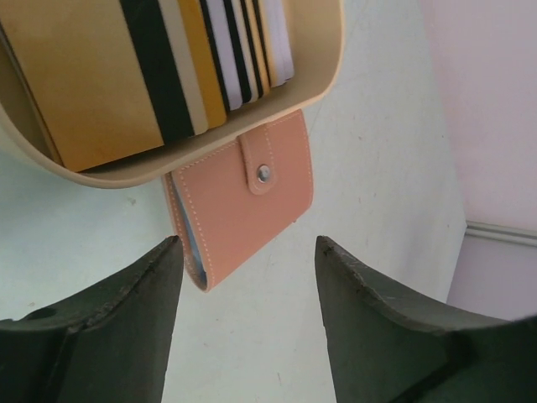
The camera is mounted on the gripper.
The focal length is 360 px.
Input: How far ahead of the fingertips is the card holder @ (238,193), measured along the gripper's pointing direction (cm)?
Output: 4.6 cm
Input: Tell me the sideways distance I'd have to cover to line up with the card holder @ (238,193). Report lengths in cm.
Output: 0.5 cm to the left
